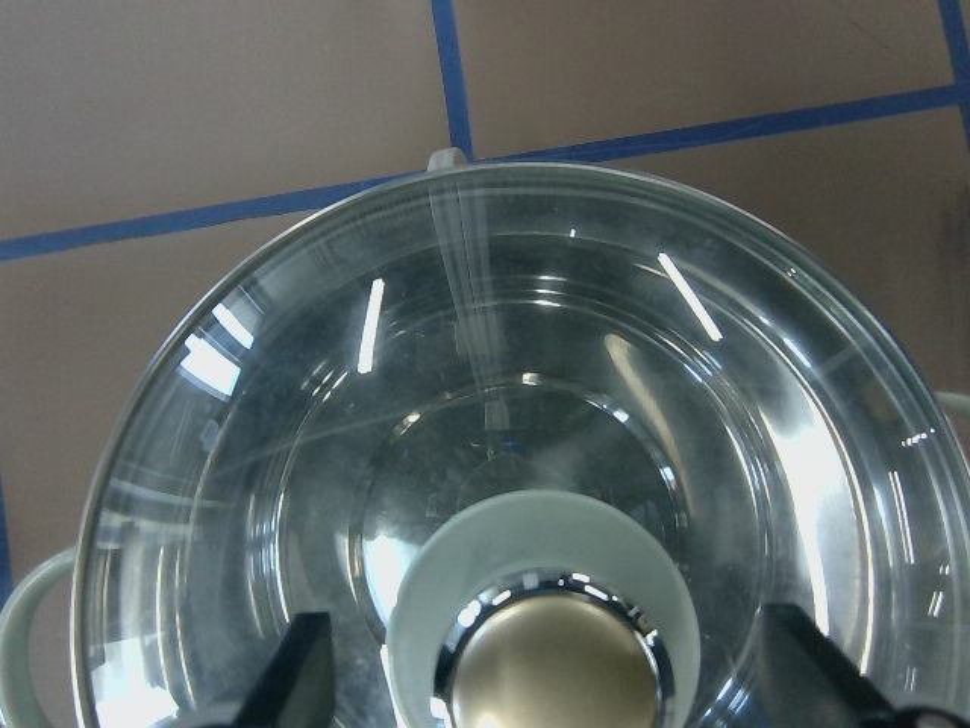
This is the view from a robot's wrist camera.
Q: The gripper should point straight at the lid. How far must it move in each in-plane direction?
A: left 8.7 cm, then up 2.3 cm
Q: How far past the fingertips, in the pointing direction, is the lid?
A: roughly 5.2 cm
